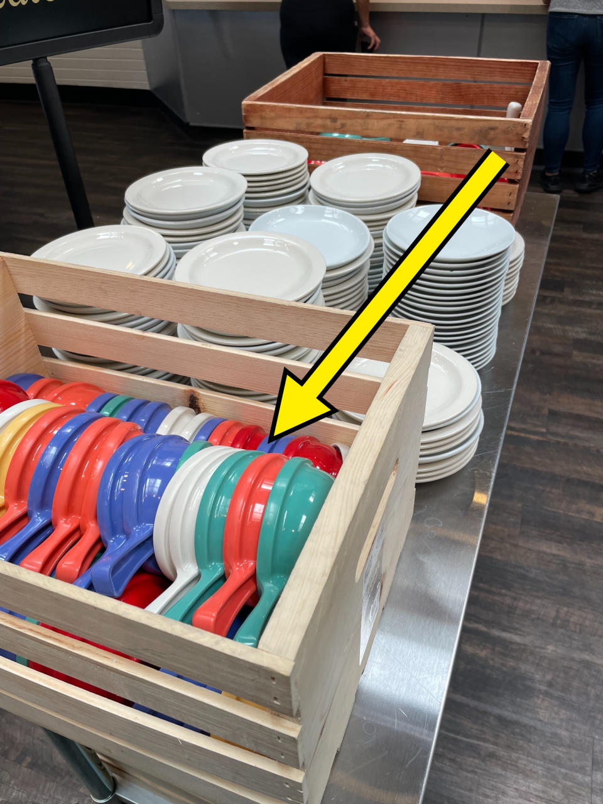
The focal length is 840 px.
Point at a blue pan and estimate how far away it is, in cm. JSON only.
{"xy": [137, 512], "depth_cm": 83.8}
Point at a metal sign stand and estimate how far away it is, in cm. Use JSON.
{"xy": [62, 141], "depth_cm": 129.8}
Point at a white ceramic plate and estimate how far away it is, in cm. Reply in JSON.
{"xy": [255, 266], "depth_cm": 117.5}
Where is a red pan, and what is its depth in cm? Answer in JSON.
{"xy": [240, 544], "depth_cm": 79.2}
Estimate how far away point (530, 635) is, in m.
1.463
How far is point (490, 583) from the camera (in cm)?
155.8
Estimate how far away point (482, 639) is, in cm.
147.0
